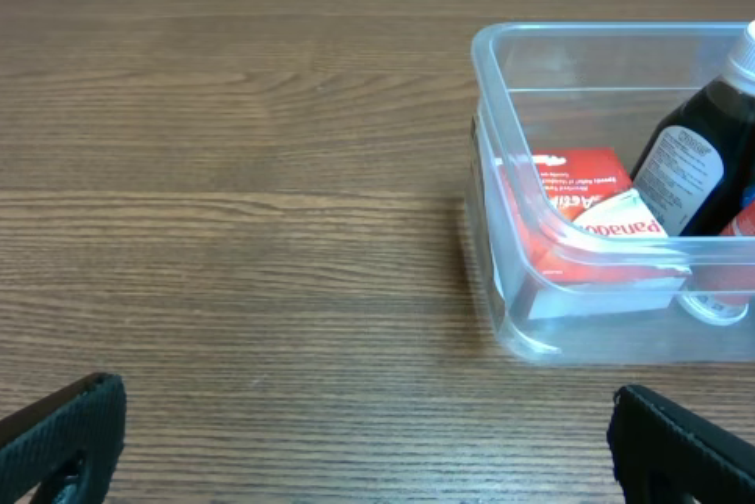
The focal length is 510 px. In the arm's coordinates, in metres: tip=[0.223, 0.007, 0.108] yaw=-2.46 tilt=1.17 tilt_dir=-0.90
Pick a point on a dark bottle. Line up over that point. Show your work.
Dark bottle: at (716, 138)
Where the gripper would land: below the image
Error right in the image ≈ 0.158 m
Error up in the image ≈ 0.139 m
Image right, in the arm's axes = (cos(yaw), sin(yaw)) = (cos(-2.46), sin(-2.46)) = (-0.777, -0.630)
Image up, in the arm's axes = (-sin(yaw), cos(yaw)) = (0.630, -0.777)
Move = error right × image right + error up × image up = 0.158 × (-0.777, -0.630) + 0.139 × (0.630, -0.777) = (-0.035, -0.208) m
New position = tip + move = (0.223, 0.007) + (-0.035, -0.208) = (0.188, -0.201) m
Distance to move = √((-0.035)² + (-0.208)²) = 0.211 m
Already lined up (within 0.02 m)? 0.211 ≥ 0.02, so no
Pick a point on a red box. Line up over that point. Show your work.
Red box: at (591, 215)
Where the gripper would land: below the image
Error right in the image ≈ 0.112 m
Error up in the image ≈ 0.128 m
Image right, in the arm's axes = (cos(yaw), sin(yaw)) = (cos(-2.46), sin(-2.46)) = (-0.777, -0.630)
Image up, in the arm's axes = (-sin(yaw), cos(yaw)) = (0.630, -0.777)
Move = error right × image right + error up × image up = 0.112 × (-0.777, -0.630) + 0.128 × (0.630, -0.777) = (-0.006, -0.170) m
New position = tip + move = (0.223, 0.007) + (-0.006, -0.170) = (0.217, -0.163) m
Distance to move = √((-0.006)² + (-0.170)²) = 0.170 m
Already lined up (within 0.02 m)? 0.170 ≥ 0.02, so no
